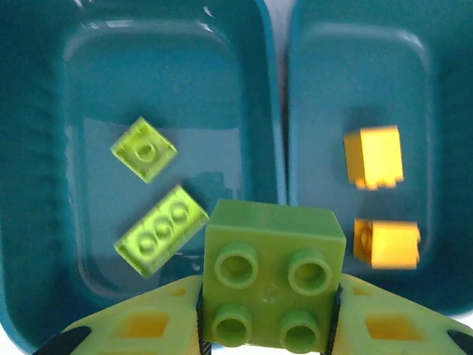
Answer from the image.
> Measure the green brick seen at <274, 257> to the small square green lego seen at <143, 148>, straight line.
Best guess: 7.1 inches.
> Could you check which is nearer to the camera, the small square green lego seen at <143, 148> or the green brick seen at <274, 257>?
That's the green brick.
> Is the small square green lego seen at <143, 148>'s width bigger than 2 inches?
No.
> From this photo, how wide is the green brick seen at <274, 257>?
About 1.2 inches, judging by the image.
